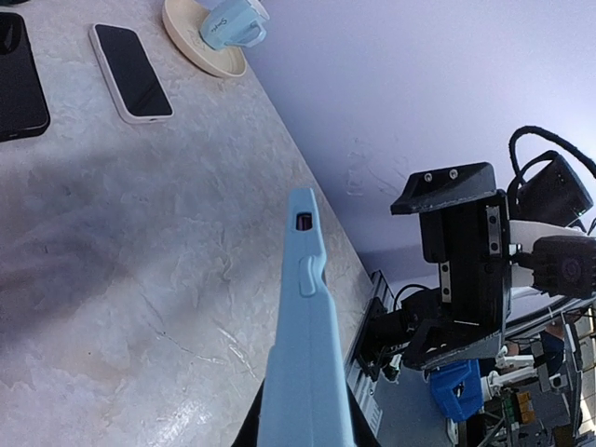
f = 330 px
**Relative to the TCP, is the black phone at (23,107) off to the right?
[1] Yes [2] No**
2

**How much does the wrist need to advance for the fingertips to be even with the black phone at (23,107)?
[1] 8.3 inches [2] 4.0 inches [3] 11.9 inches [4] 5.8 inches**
4

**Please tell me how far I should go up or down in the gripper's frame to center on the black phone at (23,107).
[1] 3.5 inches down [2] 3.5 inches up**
2

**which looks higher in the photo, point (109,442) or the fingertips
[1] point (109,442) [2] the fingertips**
2

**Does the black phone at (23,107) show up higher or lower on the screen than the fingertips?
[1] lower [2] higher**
2

